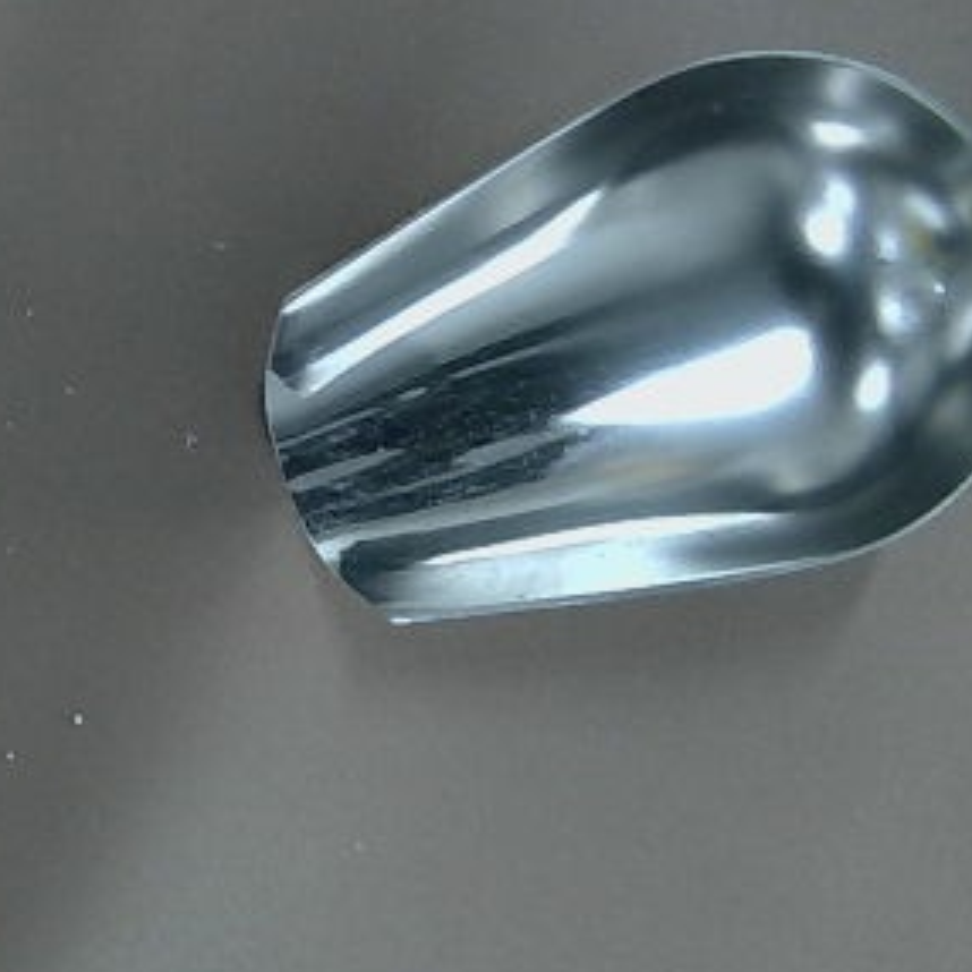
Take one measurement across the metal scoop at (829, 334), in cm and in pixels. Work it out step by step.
Physical span ≈ 9.4 cm
Opposite edges: (790, 55), (860, 550)
Apparent span = √((860 - 790)² + (550 - 55)²) = 500 px
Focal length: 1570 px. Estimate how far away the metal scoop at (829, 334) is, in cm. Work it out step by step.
Depth = focal length · physical span / apparent span = 1570 · 9.4 / 500 = 29.5 cm
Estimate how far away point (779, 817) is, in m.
0.33
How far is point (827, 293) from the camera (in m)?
0.30
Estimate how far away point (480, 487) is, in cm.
31.5
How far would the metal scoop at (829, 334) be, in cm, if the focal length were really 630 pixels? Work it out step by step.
Depth = focal length · physical span / apparent span = 630 · 9.4 / 500 = 11.8 cm
